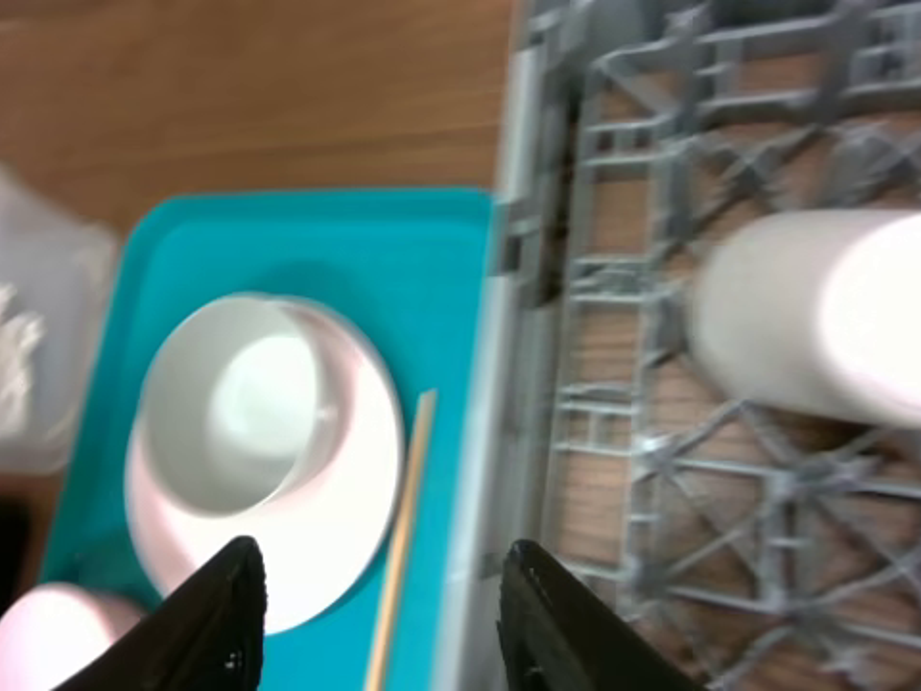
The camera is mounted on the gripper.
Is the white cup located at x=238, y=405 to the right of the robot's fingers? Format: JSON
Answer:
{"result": false}
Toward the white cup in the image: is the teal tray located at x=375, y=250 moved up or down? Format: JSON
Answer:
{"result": "down"}
